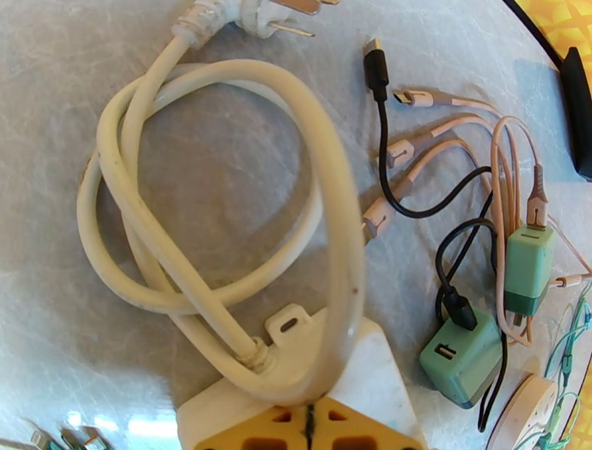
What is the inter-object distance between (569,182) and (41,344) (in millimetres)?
419

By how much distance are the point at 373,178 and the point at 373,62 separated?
5.0 cm

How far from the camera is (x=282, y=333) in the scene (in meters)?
0.114

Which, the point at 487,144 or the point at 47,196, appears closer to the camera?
the point at 47,196

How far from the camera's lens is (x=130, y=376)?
9.5 centimetres

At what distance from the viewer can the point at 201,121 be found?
0.104 m

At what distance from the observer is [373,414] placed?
0.101 meters

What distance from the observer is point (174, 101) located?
0.328 feet

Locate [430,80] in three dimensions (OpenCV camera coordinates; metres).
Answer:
(0.069, -0.076, 0.150)

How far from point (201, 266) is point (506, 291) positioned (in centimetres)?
16.5

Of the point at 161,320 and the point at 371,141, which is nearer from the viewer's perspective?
the point at 161,320

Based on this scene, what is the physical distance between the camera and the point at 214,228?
0.354ft

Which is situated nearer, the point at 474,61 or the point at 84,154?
the point at 84,154

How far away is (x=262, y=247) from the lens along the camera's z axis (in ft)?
0.378

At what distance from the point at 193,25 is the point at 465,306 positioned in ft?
0.506

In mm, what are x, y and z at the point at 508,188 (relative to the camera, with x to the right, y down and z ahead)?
(136, -25, 180)

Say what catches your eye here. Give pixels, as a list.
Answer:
- thick white cord (141,222)

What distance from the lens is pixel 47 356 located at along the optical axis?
3.22 inches
